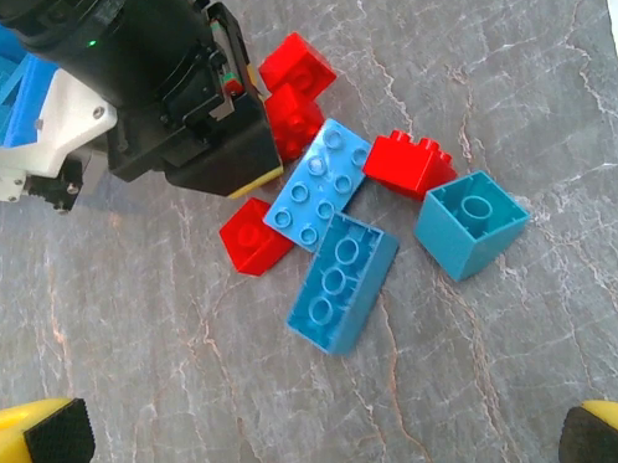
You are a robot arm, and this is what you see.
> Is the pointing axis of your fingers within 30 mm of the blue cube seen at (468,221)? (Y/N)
N.
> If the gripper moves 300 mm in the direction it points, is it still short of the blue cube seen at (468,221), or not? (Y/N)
N.
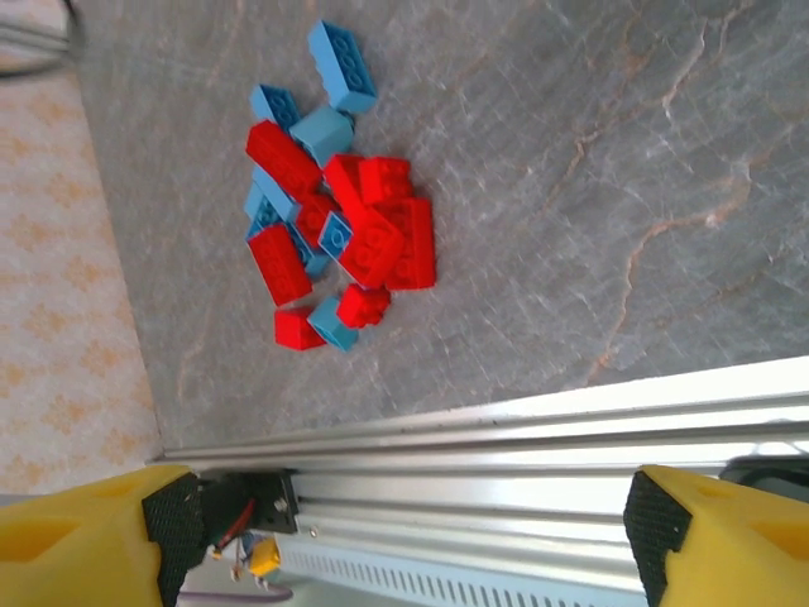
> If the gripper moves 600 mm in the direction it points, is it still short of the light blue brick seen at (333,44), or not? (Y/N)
N.
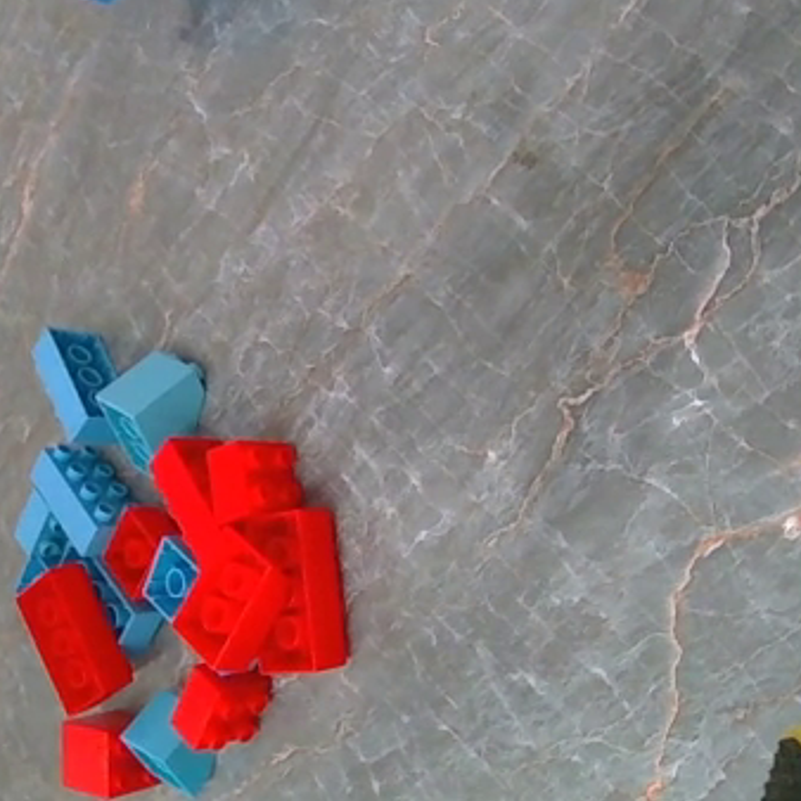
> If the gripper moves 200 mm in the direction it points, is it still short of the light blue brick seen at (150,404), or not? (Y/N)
Y.
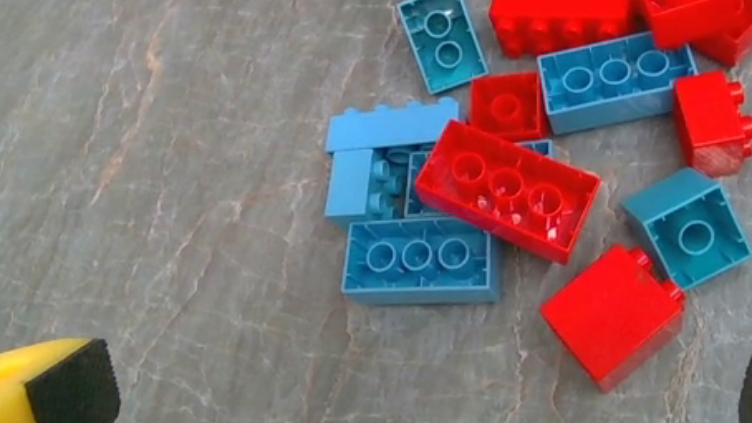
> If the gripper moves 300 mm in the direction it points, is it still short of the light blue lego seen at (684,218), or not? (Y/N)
N.
